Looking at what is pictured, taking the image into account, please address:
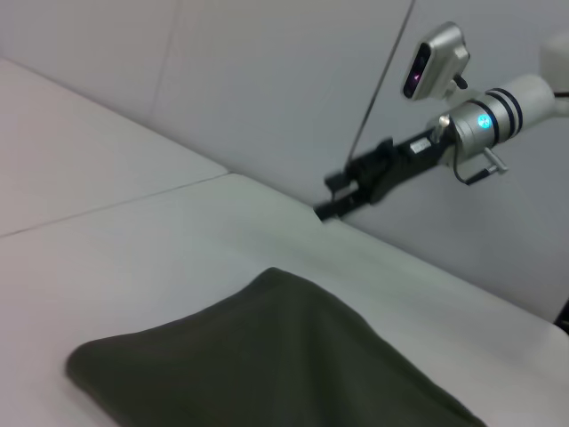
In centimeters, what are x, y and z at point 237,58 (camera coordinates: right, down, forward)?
(-6.9, -27.0, 92.4)

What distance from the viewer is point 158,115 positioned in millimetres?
1011

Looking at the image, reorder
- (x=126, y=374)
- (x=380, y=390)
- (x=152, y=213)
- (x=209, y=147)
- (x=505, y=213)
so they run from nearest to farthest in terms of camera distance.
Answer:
1. (x=126, y=374)
2. (x=380, y=390)
3. (x=152, y=213)
4. (x=505, y=213)
5. (x=209, y=147)

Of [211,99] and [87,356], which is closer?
[87,356]

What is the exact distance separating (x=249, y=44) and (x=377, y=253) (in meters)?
0.408

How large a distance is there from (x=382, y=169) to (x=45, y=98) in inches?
26.38

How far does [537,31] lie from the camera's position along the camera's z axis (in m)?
0.747

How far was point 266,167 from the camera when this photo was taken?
37.37 inches

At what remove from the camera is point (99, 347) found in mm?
422

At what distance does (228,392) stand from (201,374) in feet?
0.090

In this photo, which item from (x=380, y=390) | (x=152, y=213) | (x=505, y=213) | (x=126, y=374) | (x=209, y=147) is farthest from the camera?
(x=209, y=147)

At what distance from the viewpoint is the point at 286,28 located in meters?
0.879

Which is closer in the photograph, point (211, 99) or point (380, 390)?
point (380, 390)

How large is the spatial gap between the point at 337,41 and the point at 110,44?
43.6 cm

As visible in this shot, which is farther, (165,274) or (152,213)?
(152,213)

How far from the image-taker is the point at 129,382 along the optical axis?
39.9 centimetres

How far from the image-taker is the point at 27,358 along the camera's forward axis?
0.387 meters

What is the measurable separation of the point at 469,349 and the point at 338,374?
0.737 feet

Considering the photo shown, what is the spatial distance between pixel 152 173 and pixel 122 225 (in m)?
0.200

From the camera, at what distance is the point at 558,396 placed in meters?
0.606

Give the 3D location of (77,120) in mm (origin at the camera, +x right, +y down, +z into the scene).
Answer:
(-337, -162, 918)

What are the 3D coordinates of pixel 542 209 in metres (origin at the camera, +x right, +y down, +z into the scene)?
(0.382, -0.011, 0.792)

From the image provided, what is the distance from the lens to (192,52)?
954mm
